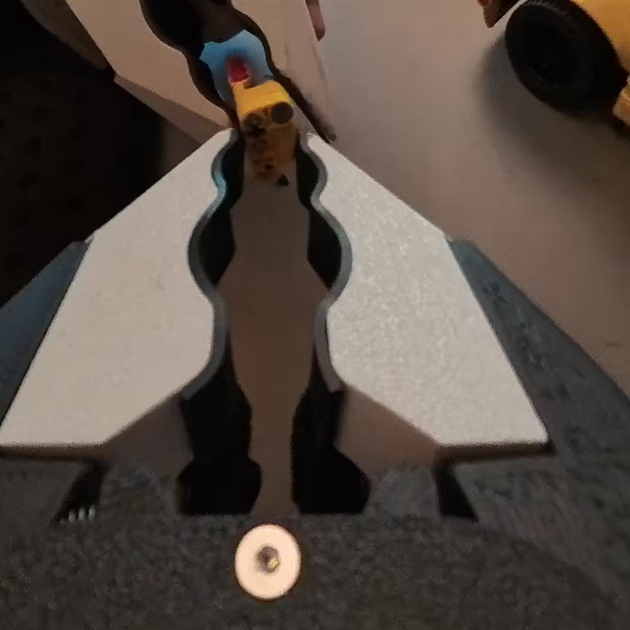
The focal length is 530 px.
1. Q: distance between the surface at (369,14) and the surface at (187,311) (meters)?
0.230
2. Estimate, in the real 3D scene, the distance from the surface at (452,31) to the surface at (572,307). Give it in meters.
0.140
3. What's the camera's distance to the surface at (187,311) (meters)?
0.082
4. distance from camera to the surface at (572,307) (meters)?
0.180
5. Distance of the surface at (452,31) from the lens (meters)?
0.232
